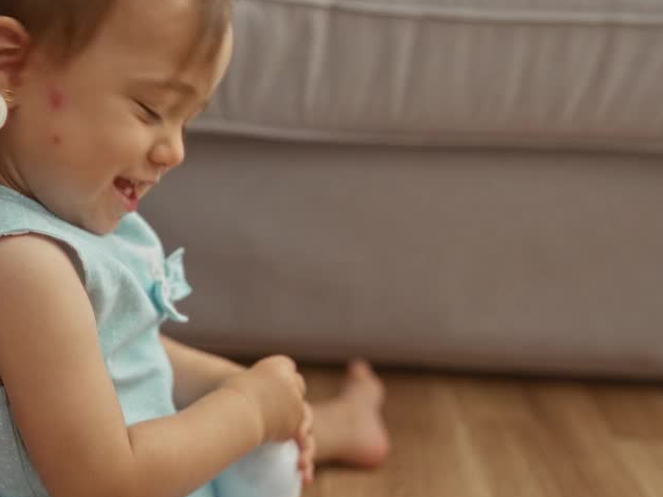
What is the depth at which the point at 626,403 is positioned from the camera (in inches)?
48.8

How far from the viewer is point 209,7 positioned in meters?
0.66

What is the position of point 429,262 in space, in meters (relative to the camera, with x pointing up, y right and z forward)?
(-0.01, 0.10, 1.18)

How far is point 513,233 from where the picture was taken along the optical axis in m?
1.18

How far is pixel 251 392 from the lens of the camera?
2.47 feet

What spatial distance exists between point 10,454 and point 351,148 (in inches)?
22.1

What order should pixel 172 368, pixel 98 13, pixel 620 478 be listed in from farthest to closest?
pixel 620 478 > pixel 172 368 > pixel 98 13

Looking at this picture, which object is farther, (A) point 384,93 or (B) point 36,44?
(A) point 384,93

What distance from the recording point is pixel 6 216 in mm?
644

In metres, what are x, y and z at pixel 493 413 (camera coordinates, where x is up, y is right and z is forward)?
(-0.17, 0.16, 1.19)

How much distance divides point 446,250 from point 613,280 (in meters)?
0.17

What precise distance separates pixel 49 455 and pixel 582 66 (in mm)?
675

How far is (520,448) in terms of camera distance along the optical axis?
1127mm

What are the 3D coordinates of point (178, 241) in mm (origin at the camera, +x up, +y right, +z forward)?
(7, -156, 1160)

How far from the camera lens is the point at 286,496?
0.80 m

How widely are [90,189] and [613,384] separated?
78cm

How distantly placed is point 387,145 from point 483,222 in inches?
5.0

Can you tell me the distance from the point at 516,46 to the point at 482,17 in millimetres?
42

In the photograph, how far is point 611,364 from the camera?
1.25 meters

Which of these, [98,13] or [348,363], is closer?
[98,13]

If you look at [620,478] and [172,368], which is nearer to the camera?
[172,368]

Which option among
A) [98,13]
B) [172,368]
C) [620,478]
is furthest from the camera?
[620,478]

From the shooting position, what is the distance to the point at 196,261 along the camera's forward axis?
1167 mm
